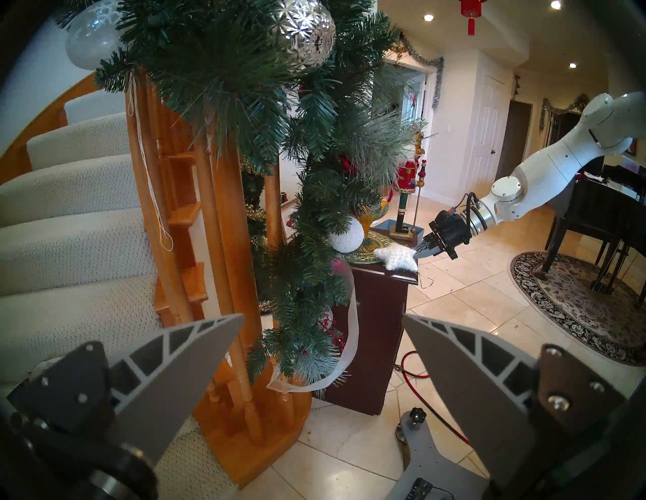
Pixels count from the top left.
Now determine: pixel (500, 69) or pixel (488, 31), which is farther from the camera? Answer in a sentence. Pixel (500, 69) is farther.
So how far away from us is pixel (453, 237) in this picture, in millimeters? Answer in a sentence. It's about 616mm away.
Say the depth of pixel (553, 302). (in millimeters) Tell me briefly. Maybe 1610mm.
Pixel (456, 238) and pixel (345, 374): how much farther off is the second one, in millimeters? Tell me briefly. About 270mm further away.
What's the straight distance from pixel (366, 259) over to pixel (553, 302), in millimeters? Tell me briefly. Somewhere around 1929mm.
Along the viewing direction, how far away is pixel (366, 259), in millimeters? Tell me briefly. Approximately 703mm.
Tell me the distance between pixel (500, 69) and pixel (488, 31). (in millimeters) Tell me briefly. About 1189mm, straight-line.
